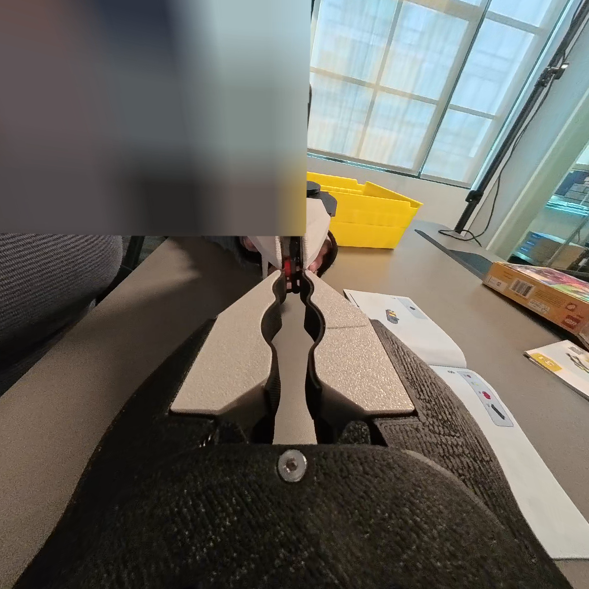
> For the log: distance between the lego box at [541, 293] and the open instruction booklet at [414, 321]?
243 mm
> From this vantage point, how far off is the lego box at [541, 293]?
374 mm
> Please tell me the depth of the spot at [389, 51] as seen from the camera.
2330 mm
